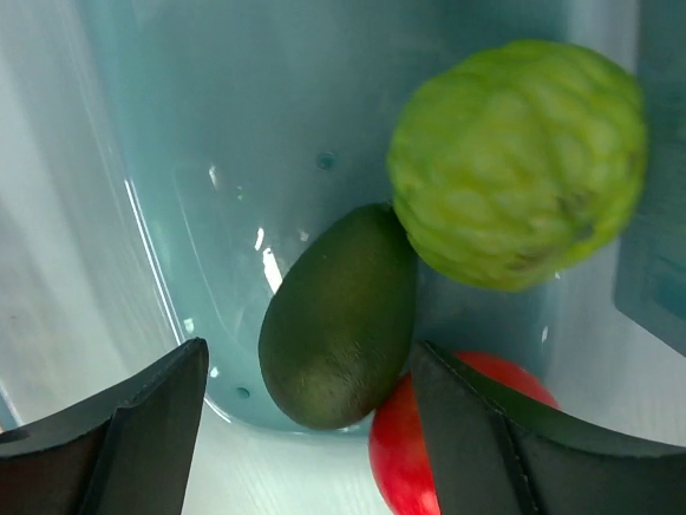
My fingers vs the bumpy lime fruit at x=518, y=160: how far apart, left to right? Right 5.3 centimeters
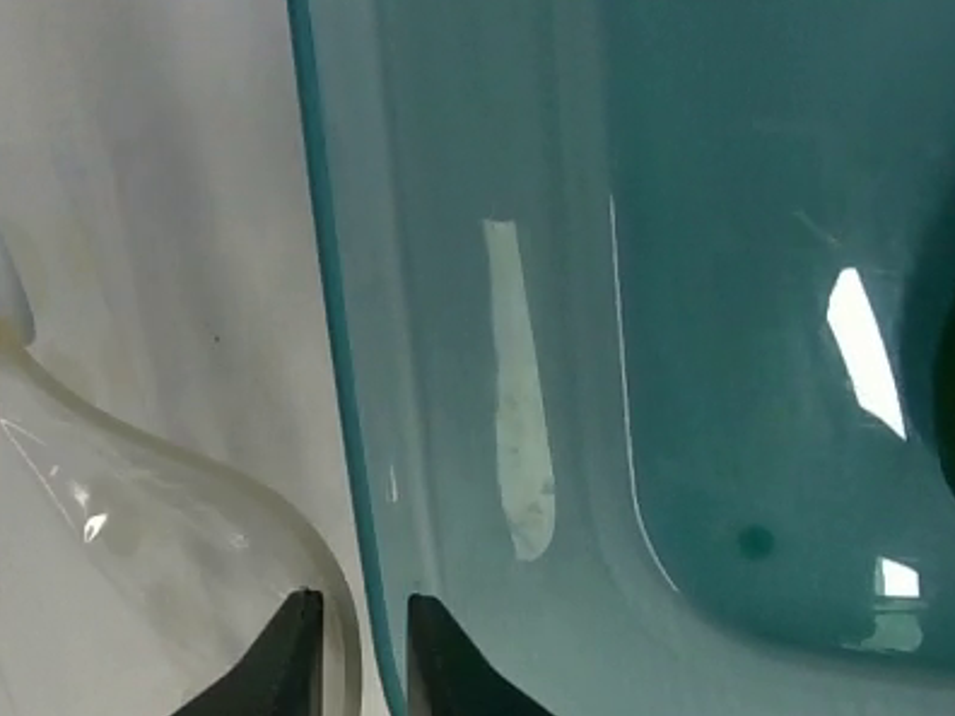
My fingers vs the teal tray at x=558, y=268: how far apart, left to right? Right 4.4 centimeters
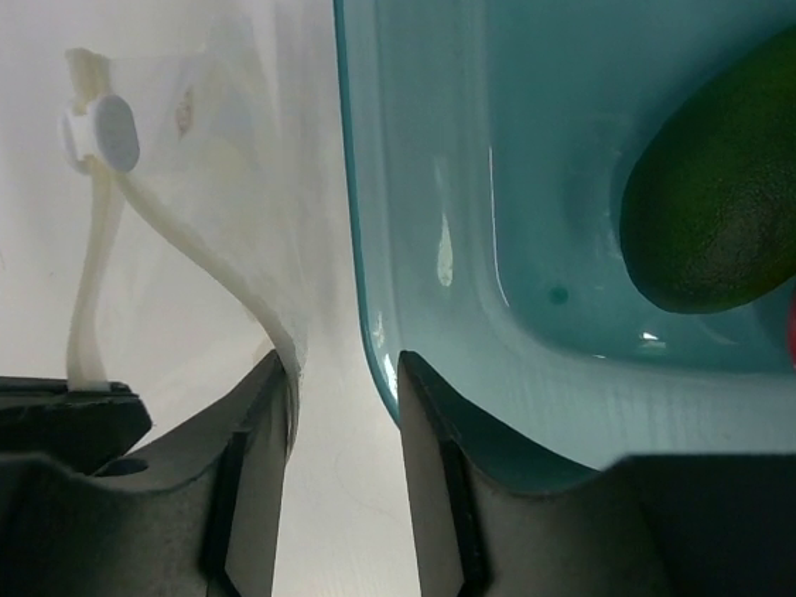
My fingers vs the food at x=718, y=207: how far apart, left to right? Right 11.2 centimeters
